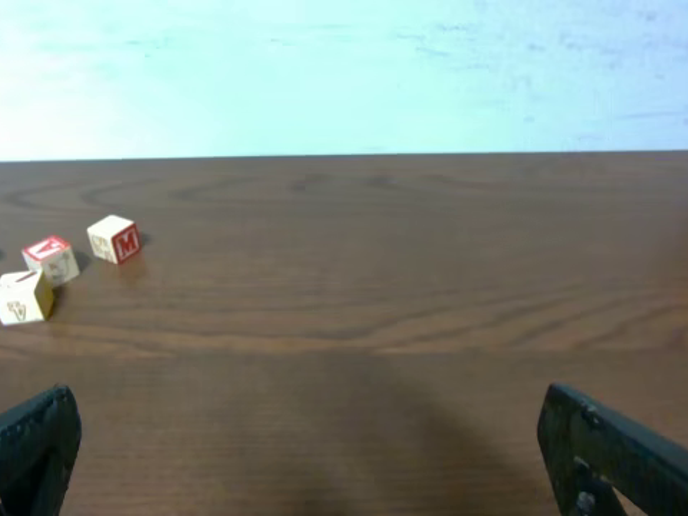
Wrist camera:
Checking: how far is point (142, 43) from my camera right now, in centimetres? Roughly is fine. 50 cm
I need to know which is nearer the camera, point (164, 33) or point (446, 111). point (164, 33)
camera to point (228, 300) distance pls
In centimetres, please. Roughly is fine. 37 cm
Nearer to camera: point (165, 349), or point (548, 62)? point (165, 349)
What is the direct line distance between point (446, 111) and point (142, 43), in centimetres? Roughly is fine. 36 cm
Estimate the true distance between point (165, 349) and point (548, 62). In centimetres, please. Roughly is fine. 52 cm
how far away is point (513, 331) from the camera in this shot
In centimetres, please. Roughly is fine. 35 cm
